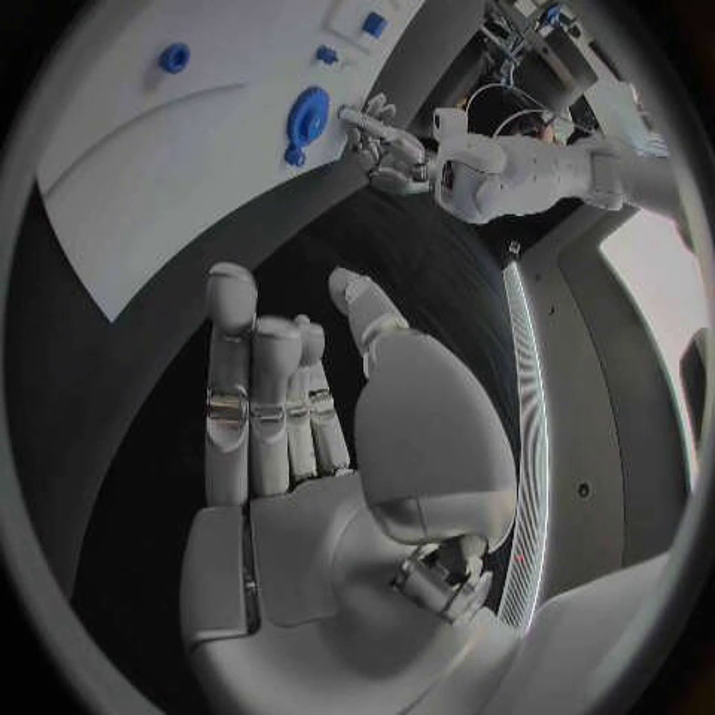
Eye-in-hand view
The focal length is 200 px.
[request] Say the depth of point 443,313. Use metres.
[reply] 1.115 m
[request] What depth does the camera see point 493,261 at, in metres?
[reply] 2.140 m
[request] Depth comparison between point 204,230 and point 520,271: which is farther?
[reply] point 520,271
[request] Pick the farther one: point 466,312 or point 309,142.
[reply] point 466,312
